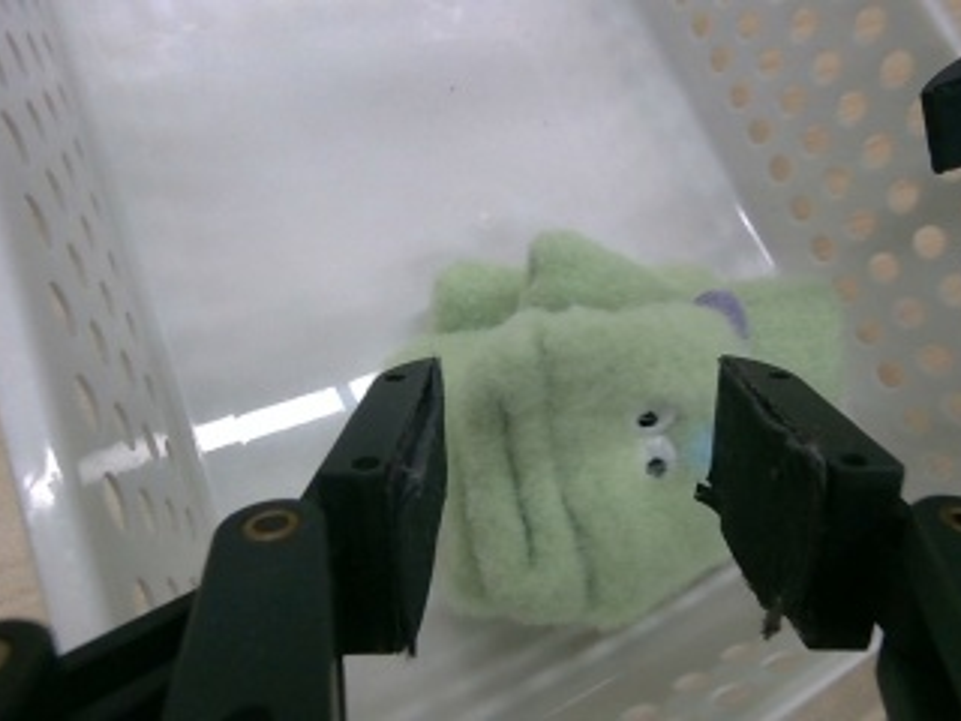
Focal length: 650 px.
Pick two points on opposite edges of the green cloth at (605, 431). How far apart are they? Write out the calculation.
Physical size ≈ 8.4 cm
Edges: (568, 620), (639, 267)
Apparent size = √((639 − 568)² + (620 − 267)²) = 360 px
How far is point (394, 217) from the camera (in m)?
0.193
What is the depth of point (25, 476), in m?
0.081
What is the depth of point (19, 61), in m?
0.127
